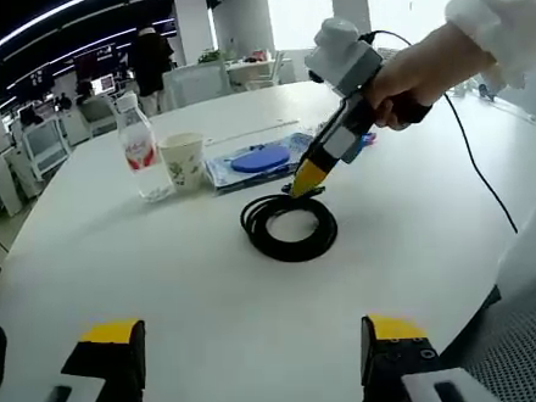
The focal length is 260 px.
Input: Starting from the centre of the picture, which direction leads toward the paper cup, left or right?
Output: left
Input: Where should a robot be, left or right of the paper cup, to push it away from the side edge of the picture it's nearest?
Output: left
